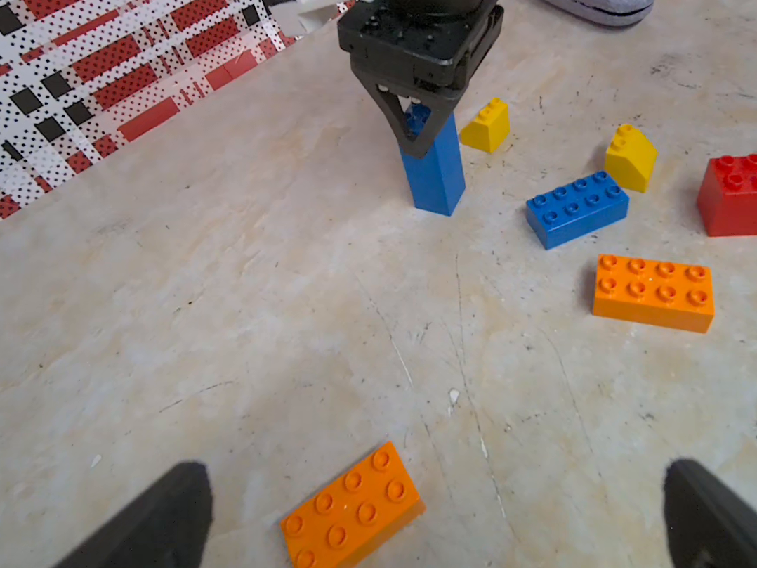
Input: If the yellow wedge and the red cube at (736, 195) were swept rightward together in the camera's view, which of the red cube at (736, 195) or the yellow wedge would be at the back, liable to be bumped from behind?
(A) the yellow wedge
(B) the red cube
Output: A
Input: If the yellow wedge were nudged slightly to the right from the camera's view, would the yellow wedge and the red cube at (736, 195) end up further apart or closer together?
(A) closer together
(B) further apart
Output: A
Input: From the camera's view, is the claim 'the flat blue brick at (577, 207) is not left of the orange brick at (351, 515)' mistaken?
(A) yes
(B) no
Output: B
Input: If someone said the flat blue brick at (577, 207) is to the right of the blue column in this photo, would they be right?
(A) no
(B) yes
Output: B
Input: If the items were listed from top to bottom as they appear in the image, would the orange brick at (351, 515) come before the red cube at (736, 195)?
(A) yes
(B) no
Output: B
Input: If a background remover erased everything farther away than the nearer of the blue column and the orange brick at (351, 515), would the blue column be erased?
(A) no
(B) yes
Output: B
